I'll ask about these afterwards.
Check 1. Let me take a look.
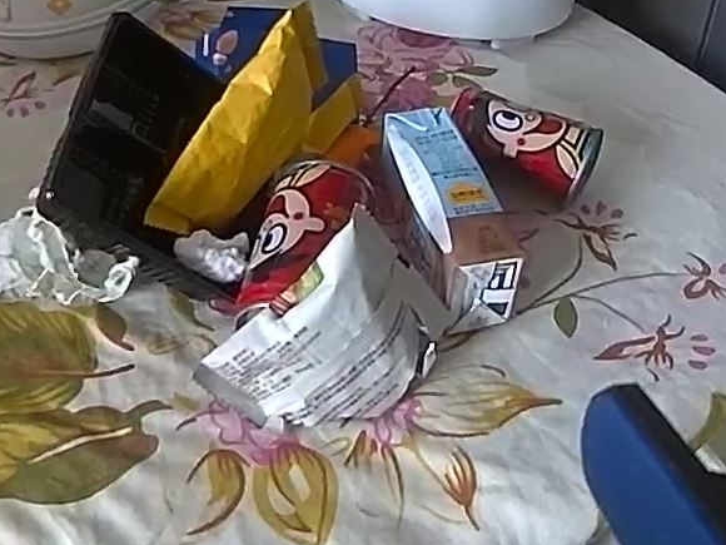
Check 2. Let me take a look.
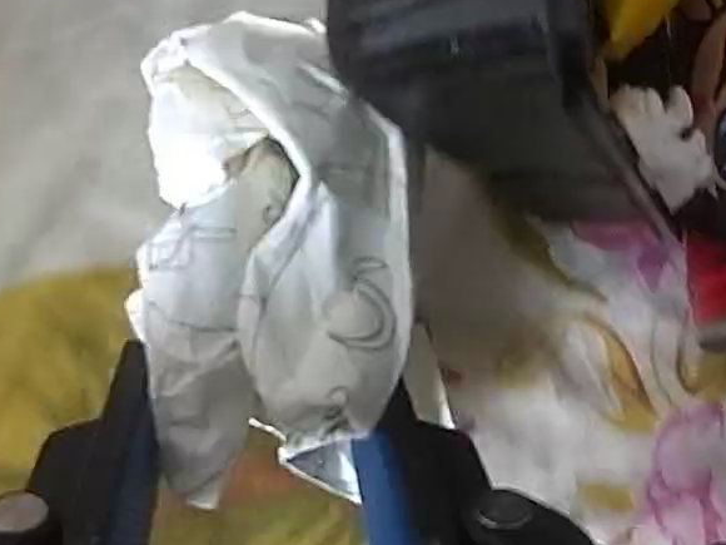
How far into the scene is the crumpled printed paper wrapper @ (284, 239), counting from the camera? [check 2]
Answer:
Relative to the camera, the crumpled printed paper wrapper @ (284, 239) sits at a depth of 10.1 centimetres.
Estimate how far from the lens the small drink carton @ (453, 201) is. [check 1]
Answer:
Looking through the camera, the small drink carton @ (453, 201) is about 34.7 centimetres away.
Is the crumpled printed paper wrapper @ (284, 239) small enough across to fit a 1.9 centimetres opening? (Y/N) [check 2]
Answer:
N
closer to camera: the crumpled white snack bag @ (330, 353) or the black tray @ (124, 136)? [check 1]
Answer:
Between the crumpled white snack bag @ (330, 353) and the black tray @ (124, 136), the one closer to the camera is the crumpled white snack bag.
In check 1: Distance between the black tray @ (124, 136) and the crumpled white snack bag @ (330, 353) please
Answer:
Measured in 3D, the distance from the black tray @ (124, 136) to the crumpled white snack bag @ (330, 353) is 13.6 centimetres.
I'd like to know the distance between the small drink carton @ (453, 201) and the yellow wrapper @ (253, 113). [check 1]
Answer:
The segment joining the small drink carton @ (453, 201) and the yellow wrapper @ (253, 113) has a length of 10.1 centimetres.
